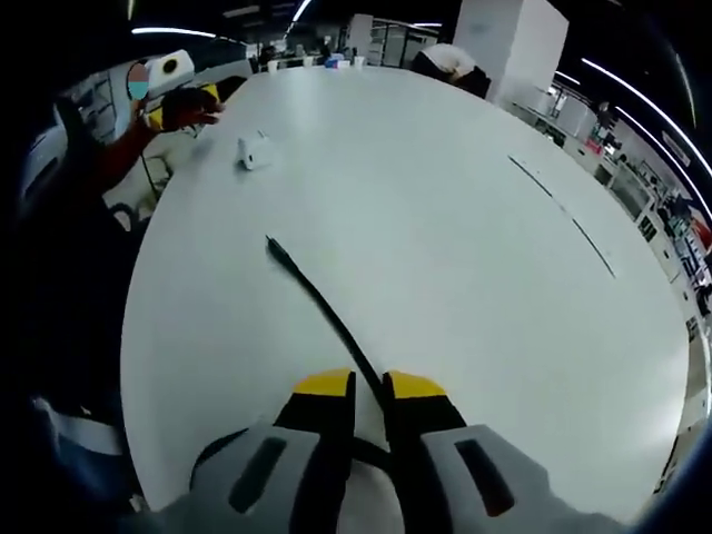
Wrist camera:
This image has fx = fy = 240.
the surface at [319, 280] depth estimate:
6.3 in
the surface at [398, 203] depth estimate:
8.6 in
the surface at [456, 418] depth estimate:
2.5 in
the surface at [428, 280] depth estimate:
6.7 in
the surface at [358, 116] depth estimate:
14.8 in
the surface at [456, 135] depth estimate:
14.8 in
